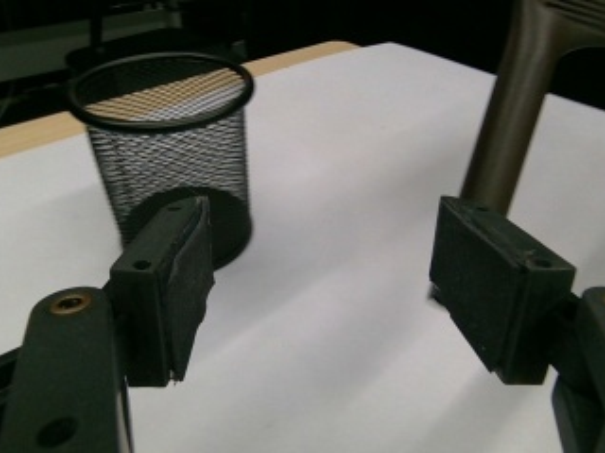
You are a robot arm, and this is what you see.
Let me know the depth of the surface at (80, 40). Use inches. 55 in.
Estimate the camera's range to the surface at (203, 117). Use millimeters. 177 mm.
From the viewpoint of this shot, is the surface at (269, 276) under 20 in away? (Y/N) Y.
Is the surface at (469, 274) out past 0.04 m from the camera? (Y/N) Y.
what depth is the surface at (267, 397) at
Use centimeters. 19 cm.
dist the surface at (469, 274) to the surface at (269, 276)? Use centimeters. 16 cm.
